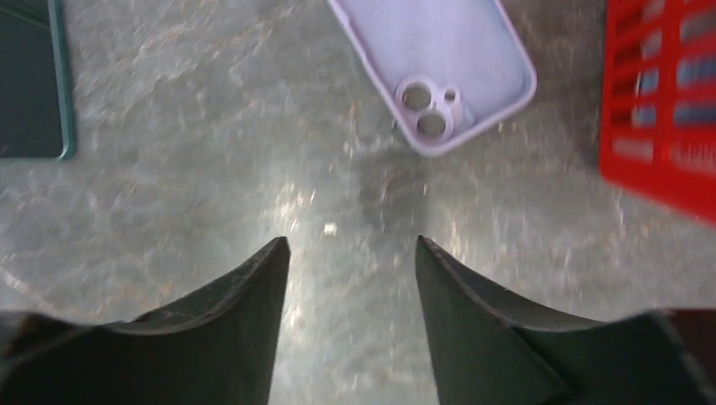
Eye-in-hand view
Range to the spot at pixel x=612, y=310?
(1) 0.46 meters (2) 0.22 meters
(2) 0.22 meters
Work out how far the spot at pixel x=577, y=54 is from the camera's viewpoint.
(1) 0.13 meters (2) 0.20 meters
(2) 0.20 meters
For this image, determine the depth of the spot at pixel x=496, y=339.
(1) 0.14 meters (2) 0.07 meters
(2) 0.07 meters
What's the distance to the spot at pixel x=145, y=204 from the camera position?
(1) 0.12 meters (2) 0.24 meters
(2) 0.24 meters
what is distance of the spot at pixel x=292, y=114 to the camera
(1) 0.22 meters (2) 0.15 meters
(1) 0.22 meters
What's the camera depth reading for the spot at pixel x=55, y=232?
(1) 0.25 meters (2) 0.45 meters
(1) 0.25 meters
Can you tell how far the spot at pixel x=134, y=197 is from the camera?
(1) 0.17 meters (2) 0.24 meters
(2) 0.24 meters
